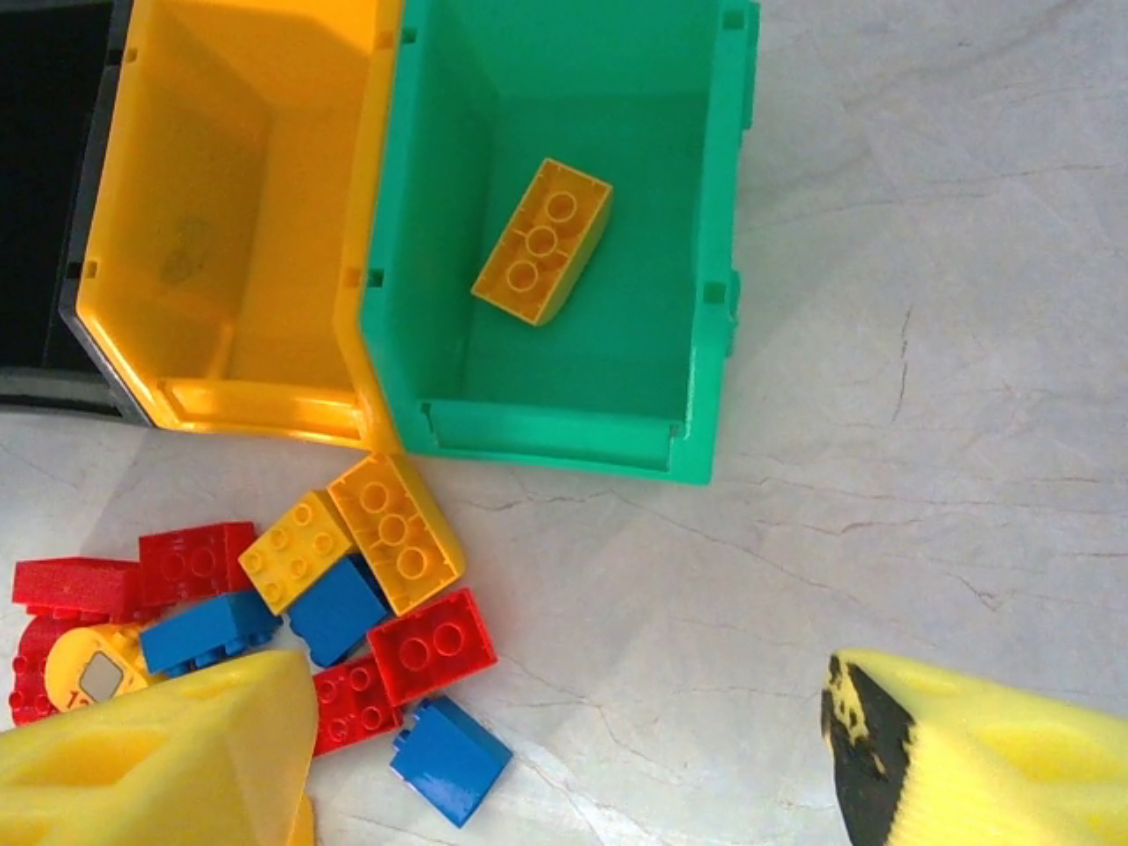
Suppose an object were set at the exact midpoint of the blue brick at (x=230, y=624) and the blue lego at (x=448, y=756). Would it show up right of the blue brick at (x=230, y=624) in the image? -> yes
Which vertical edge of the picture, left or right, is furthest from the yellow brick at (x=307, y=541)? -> right
